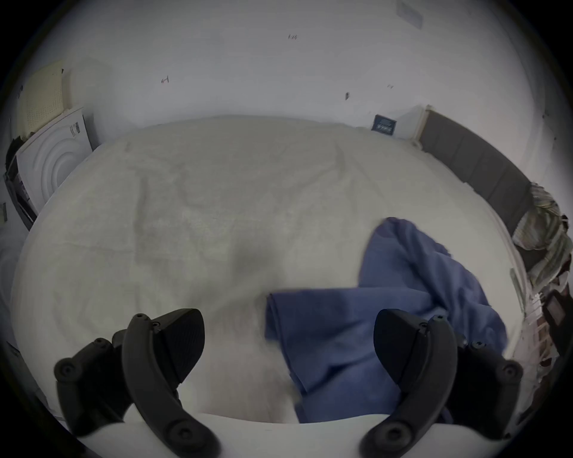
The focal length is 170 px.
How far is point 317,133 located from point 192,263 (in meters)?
0.58

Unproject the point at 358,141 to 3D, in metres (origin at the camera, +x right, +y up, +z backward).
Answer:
(0.275, 0.340, -0.562)

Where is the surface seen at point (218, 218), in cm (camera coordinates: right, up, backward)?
(-9.1, 1.5, -21.4)

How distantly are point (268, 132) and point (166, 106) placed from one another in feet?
2.27

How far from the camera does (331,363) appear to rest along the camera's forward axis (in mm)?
101

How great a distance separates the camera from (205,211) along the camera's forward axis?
219 millimetres

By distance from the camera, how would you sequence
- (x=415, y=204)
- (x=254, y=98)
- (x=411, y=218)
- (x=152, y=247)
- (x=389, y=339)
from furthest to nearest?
(x=254, y=98)
(x=415, y=204)
(x=411, y=218)
(x=152, y=247)
(x=389, y=339)

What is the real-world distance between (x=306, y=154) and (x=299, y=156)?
24mm

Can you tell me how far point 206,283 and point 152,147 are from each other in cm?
50.1

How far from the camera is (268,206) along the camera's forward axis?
24.0 cm

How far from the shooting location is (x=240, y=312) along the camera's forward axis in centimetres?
14.3

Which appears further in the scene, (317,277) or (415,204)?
(415,204)

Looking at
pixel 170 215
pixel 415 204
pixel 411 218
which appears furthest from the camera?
pixel 415 204

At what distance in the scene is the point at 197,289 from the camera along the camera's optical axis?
150 mm

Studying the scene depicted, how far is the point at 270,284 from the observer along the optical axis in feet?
0.54

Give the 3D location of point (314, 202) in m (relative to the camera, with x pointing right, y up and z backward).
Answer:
(0.043, 0.041, -0.259)

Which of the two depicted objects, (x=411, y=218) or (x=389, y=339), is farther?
(x=411, y=218)

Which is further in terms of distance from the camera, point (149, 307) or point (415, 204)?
point (415, 204)

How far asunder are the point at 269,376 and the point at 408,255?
221 millimetres

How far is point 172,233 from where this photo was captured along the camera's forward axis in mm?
187

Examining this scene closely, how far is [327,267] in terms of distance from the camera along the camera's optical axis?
187 mm

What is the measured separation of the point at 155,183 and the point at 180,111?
740mm

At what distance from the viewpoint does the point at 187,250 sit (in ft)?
0.58
